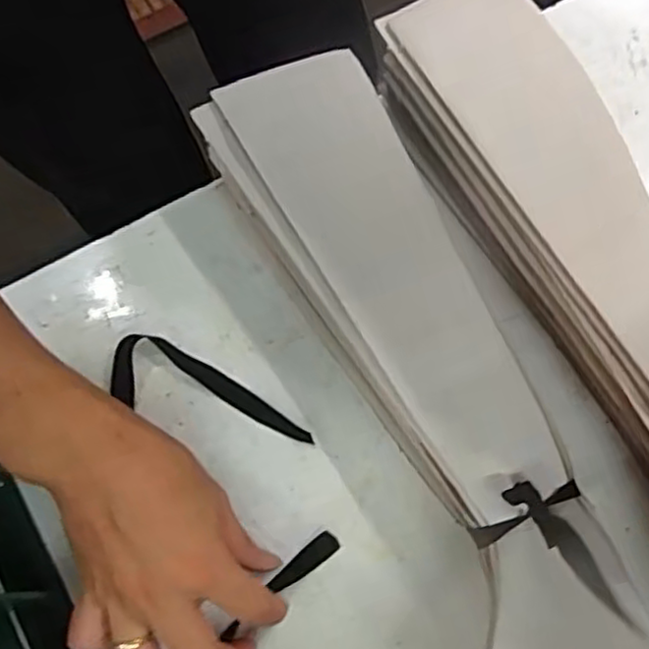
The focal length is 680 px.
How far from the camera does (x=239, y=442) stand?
0.465m

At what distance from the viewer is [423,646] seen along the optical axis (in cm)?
39.6

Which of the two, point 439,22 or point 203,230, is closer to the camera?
point 439,22

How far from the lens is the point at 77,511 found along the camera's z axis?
0.365 meters

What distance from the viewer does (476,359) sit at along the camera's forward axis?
15.12 inches

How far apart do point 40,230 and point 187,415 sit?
38.5cm

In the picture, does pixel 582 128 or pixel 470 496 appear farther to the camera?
pixel 582 128

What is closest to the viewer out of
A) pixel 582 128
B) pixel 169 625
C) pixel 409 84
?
pixel 169 625

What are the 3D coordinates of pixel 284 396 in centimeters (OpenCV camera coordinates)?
(-2.5, 5.1, 47.1)

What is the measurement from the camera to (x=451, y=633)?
396mm

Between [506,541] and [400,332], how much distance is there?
13.4 centimetres

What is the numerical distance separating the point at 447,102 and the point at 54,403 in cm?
29.2

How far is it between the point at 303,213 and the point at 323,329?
8.1 centimetres

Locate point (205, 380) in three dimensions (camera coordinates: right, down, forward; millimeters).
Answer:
(-77, 40, 480)

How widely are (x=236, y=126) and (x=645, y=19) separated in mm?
341

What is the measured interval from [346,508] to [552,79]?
0.309 metres

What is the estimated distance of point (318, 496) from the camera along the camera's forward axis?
1.450 ft

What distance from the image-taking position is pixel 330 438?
45.4cm

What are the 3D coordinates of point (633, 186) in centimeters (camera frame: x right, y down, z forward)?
(19.1, -8.5, 41.1)

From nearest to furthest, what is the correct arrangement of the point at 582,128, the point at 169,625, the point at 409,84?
the point at 169,625
the point at 582,128
the point at 409,84

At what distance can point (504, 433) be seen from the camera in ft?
1.192

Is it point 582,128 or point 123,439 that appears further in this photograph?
point 582,128

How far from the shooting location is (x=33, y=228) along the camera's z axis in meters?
0.774
